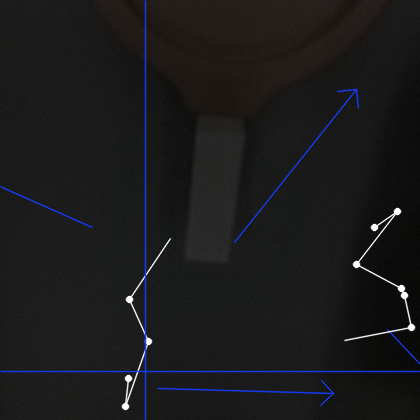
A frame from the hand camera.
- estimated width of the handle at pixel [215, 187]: 2 cm
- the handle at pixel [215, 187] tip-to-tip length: 6 cm
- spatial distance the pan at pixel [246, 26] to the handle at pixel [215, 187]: 7 cm
